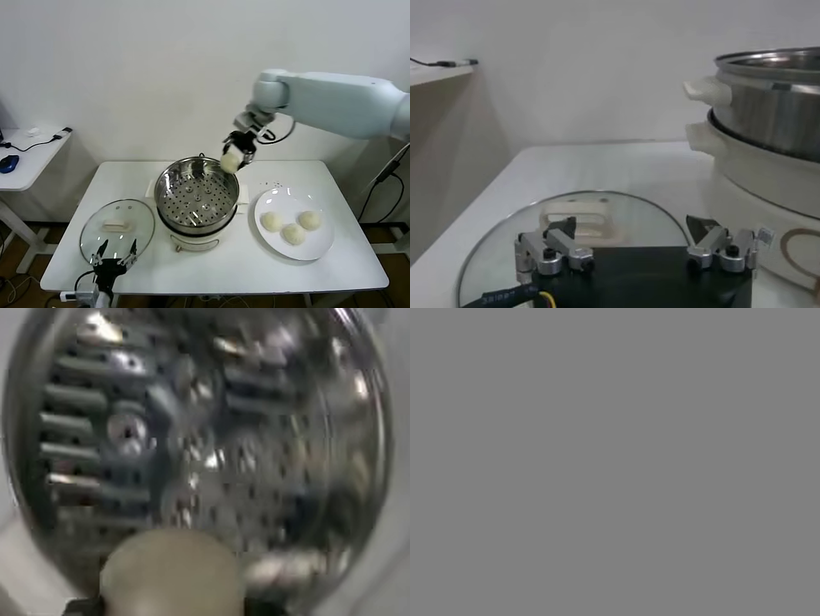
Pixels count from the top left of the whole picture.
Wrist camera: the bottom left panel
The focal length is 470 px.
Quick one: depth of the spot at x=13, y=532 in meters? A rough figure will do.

Roughly 0.47 m.

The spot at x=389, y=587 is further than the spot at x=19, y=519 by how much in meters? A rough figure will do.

My estimate is 0.16 m.

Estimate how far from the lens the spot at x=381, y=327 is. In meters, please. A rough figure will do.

It's about 0.63 m away.

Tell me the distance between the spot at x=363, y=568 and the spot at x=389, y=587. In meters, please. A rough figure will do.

That's roughly 0.05 m.

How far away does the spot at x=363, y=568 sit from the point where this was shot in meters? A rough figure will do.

Around 0.61 m.

